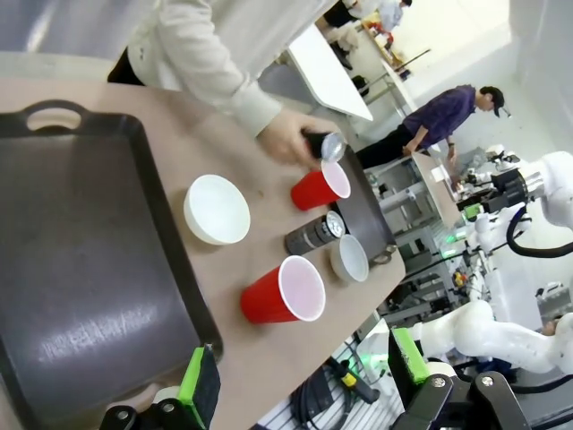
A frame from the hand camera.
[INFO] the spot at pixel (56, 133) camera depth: 37.1 centimeters
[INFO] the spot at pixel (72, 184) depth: 37.5 centimeters
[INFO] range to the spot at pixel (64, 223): 34.7 centimeters
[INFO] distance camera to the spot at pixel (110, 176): 43.1 centimeters
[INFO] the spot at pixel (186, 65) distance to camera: 49.0 centimeters
